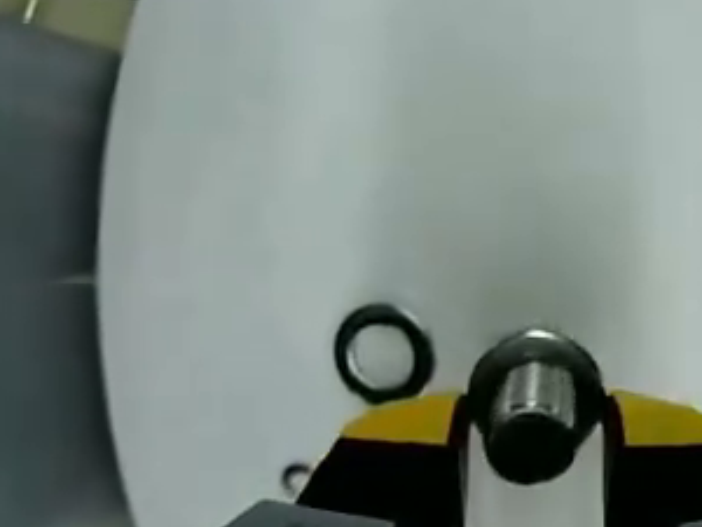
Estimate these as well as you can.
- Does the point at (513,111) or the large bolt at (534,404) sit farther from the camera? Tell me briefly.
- The point at (513,111).
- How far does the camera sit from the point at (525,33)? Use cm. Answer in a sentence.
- The depth is 15 cm.
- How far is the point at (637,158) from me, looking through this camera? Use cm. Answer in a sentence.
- It's 14 cm away.
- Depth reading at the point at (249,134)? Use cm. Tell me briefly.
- Somewhere near 19 cm.
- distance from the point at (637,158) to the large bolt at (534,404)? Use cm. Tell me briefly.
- Looks like 9 cm.
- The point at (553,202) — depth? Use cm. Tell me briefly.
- Estimated at 15 cm.
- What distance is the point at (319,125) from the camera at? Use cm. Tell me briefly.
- 18 cm from the camera.
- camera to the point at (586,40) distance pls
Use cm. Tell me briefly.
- 14 cm, roughly.
